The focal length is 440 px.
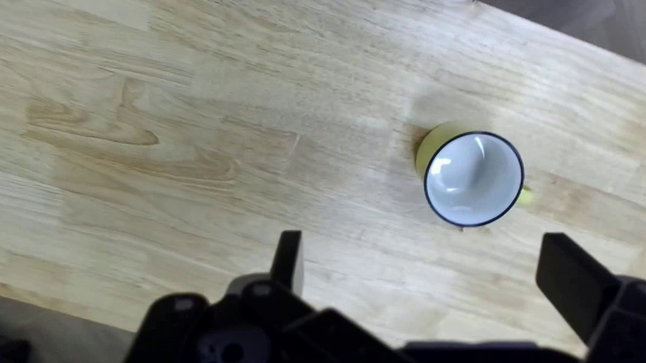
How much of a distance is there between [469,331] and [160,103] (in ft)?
1.563

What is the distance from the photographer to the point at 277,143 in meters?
0.502

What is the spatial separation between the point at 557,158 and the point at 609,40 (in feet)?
2.780

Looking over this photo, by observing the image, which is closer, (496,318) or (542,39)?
(542,39)

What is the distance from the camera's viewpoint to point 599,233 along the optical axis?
52.2 centimetres

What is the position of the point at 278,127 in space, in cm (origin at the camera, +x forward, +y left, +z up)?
(49.6, 5.0, 6.0)

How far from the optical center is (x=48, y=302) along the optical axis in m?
0.579

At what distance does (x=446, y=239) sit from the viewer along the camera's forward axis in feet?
1.746

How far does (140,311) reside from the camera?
1.898 feet

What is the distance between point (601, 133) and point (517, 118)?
3.89 inches

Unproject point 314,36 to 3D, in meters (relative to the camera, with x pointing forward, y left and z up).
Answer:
(0.466, 0.008, 0.152)

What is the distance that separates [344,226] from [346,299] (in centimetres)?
10.3

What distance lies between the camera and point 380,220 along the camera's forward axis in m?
0.527

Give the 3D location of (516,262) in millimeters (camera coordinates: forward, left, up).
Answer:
(538, -243, -101)

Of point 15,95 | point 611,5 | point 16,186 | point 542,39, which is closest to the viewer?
point 542,39

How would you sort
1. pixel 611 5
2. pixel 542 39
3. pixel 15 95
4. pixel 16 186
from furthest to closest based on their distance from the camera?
pixel 611 5
pixel 16 186
pixel 15 95
pixel 542 39

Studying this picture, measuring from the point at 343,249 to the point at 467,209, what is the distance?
0.159m

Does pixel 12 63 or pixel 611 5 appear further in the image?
pixel 611 5

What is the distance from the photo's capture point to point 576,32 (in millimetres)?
1111

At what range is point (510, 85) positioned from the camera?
18.61 inches

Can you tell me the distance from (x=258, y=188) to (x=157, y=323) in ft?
1.379

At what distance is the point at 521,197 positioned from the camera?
1.672ft

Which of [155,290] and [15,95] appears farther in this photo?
[155,290]
